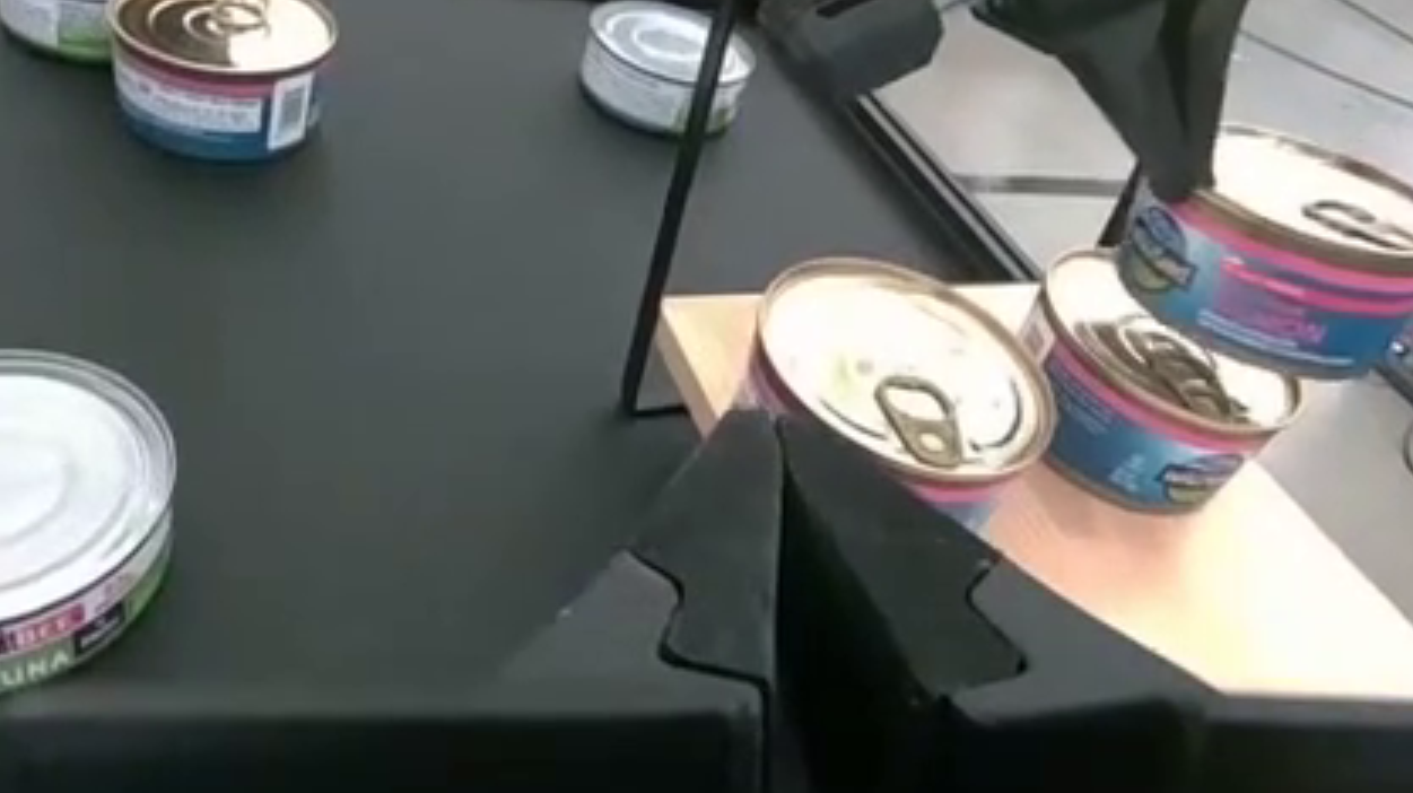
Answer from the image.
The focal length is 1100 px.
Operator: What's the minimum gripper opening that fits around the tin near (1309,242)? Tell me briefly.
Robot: The span of the tin near (1309,242) from edge to edge is 69 mm.
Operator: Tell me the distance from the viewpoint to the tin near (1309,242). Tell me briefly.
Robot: The camera is separated from the tin near (1309,242) by 289 mm.
